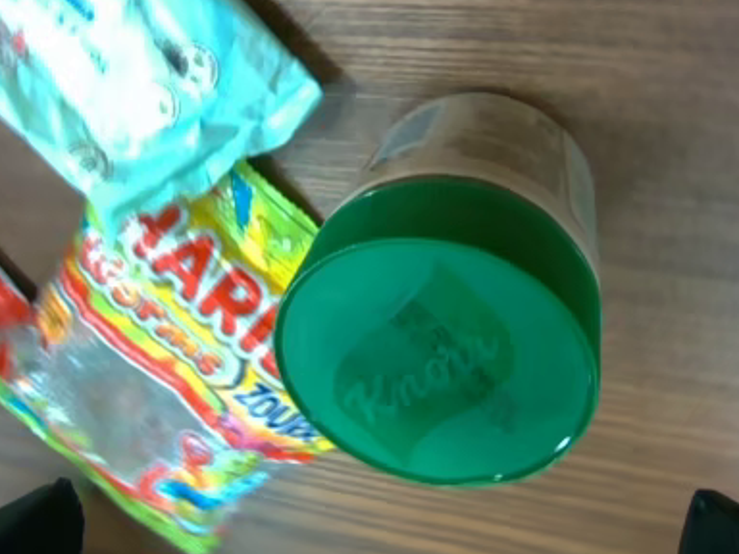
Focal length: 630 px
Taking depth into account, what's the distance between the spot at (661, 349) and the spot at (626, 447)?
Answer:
Close to 4.8 centimeters.
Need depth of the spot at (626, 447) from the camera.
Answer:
Its depth is about 23.0 centimeters.
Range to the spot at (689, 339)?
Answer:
Looks like 19.8 centimeters.
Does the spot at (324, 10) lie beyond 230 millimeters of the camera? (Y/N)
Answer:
N
